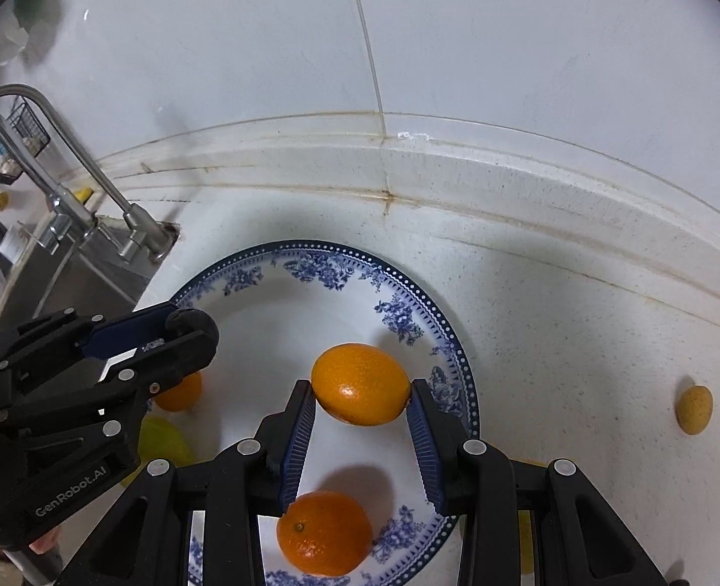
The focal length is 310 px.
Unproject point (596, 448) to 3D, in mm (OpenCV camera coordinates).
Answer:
(120, 77, 109)

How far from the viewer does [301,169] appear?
0.228m

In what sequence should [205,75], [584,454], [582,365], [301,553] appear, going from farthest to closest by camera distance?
[205,75]
[582,365]
[584,454]
[301,553]

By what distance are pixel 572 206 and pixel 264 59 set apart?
22.1 cm

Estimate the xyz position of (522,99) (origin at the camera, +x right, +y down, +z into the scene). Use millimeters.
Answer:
(88, -106, 128)

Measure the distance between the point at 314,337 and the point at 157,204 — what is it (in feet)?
0.921

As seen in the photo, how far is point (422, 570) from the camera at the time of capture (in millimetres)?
99

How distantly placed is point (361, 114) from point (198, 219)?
17.8cm

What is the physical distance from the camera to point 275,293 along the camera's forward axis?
0.186m

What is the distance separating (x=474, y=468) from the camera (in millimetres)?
68

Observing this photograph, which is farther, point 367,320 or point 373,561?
point 367,320

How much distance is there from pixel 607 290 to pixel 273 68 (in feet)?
0.853

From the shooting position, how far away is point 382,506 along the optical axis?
0.114 m

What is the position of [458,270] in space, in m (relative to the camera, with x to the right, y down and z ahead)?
(0.059, -0.014, 0.179)

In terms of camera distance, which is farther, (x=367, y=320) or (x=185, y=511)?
(x=367, y=320)

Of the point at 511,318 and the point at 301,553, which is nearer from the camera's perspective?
the point at 301,553

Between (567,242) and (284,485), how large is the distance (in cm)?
20.8

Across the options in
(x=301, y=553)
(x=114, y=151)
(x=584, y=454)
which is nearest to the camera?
(x=301, y=553)

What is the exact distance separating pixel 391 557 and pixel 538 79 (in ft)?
0.779

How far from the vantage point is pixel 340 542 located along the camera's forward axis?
89mm

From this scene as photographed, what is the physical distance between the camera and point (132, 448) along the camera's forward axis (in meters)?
0.072

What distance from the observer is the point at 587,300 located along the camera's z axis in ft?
0.495

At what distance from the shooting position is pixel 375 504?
0.116 m
